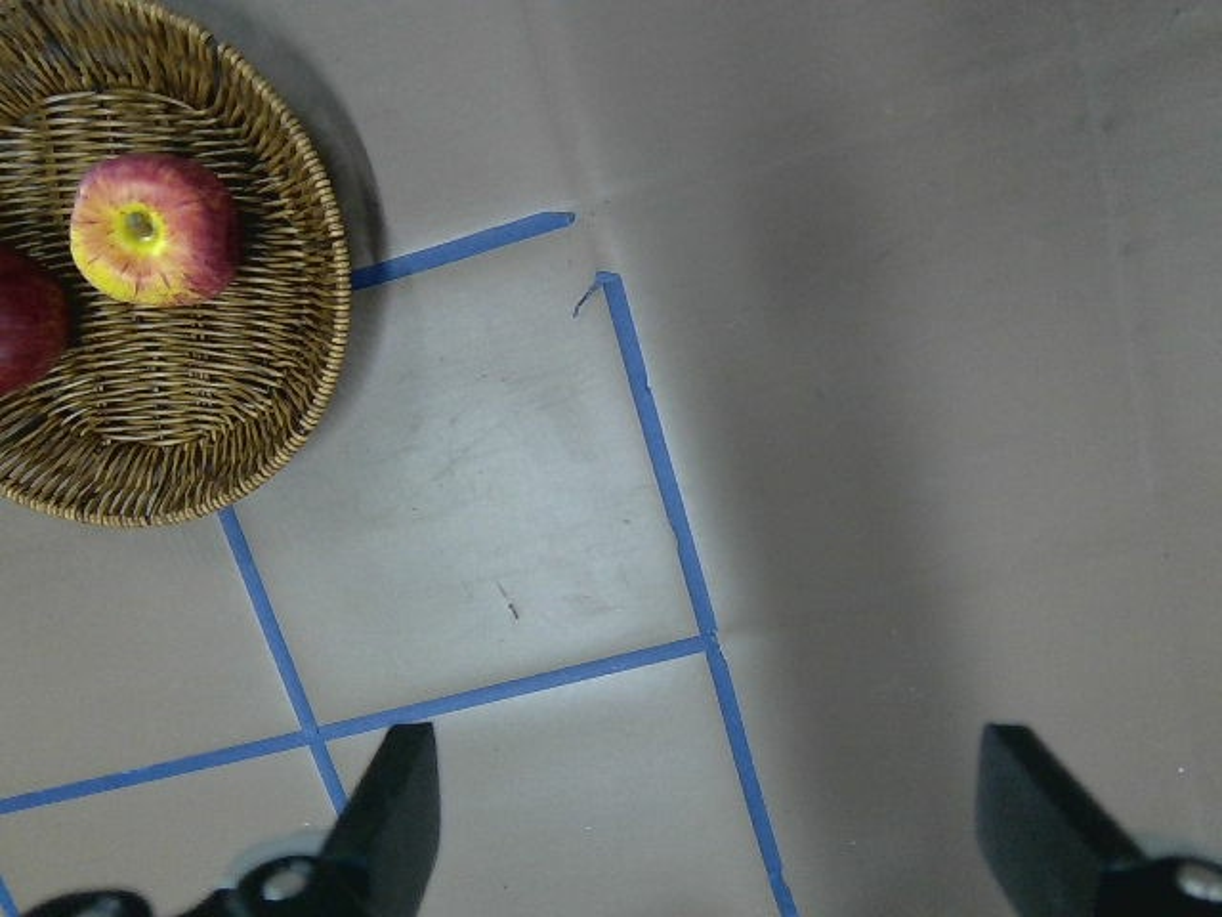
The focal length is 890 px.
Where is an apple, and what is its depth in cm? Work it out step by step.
Location: (155, 218)
Endpoints: (154, 153), (154, 304)
Span in pixels = 304 - 153 = 151 px
Actual span ~ 6.5 cm
Depth = focal length * actual span / span in pixels = 890 * 6.5 / 151 = 38.3 cm
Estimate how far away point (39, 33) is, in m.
0.408
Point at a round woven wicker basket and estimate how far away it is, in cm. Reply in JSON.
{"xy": [167, 411], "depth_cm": 46.6}
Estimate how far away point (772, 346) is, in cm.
44.6
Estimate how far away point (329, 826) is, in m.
0.532
